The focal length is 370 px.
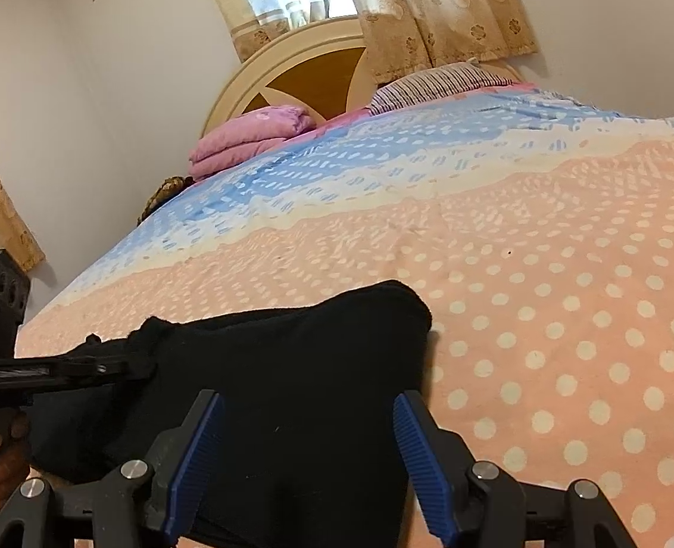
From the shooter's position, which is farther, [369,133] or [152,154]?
[152,154]

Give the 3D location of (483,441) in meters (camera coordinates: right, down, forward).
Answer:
(0.060, 0.065, 0.128)

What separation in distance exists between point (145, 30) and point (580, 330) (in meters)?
2.574

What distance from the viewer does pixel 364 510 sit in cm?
11.1

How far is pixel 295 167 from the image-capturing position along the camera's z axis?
0.942m

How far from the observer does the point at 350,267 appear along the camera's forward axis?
30.2cm

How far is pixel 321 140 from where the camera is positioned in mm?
1218

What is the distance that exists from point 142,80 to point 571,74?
2529 millimetres

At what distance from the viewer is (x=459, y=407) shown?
14.7cm

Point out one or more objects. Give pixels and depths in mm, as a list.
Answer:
- bed [601,279]: 155 mm
- pink folded blanket [255,133]: 1536 mm
- striped pillow [434,83]: 1388 mm

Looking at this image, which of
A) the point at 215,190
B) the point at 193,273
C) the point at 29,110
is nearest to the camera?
the point at 193,273

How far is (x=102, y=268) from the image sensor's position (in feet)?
2.803

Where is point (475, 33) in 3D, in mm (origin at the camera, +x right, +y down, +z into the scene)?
(696, -1180, 1421)

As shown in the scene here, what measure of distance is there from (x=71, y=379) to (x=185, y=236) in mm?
585

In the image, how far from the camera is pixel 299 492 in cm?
12.3

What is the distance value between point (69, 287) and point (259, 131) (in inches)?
40.94

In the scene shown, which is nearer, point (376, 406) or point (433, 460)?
point (433, 460)

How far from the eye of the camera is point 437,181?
1.494 ft
